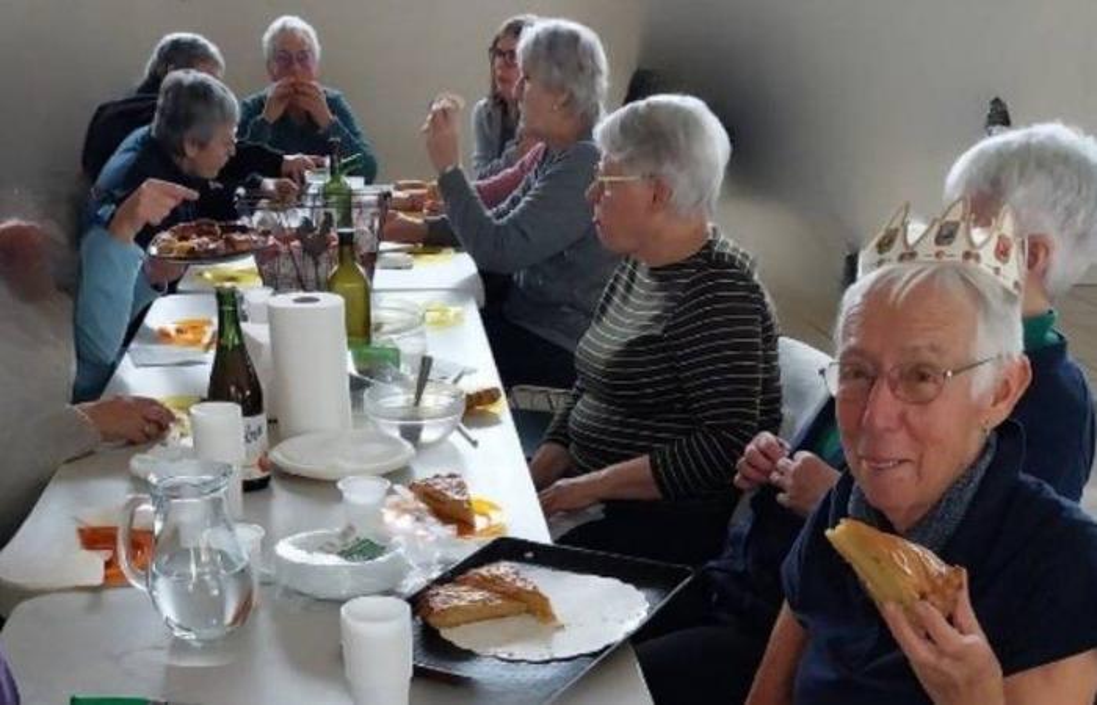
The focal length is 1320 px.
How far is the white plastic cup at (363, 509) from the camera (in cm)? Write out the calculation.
Edge pixels: (364, 475), (364, 538)
True size ≈ 7.6 cm
Apparent size = 538 − 475 = 63 px
Distance = focal length × true size ÷ apparent size = 1320 × 7.6 ÷ 63 = 159.2 cm
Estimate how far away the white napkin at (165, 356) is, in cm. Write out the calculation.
Edge pixels: (126, 353), (212, 353)
True size ≈ 16.2 cm
Apparent size = 212 − 126 = 86 px
Distance = focal length × true size ÷ apparent size = 1320 × 16.2 ÷ 86 = 248.7 cm
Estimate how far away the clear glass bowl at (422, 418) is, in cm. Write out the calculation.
Edge pixels: (363, 410), (465, 405)
True size ≈ 16.0 cm
Apparent size = √((465 − 363)² + (410 − 405)²) = 102 px
Distance = focal length × true size ÷ apparent size = 1320 × 16.0 ÷ 102 = 207.1 cm
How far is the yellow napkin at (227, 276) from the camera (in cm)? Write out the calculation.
Edge pixels: (200, 275), (259, 274)
True size ≈ 14.3 cm
Apparent size = √((259 − 200)² + (275 − 274)²) = 59 px
Distance = focal length × true size ÷ apparent size = 1320 × 14.3 ÷ 59 = 319.9 cm
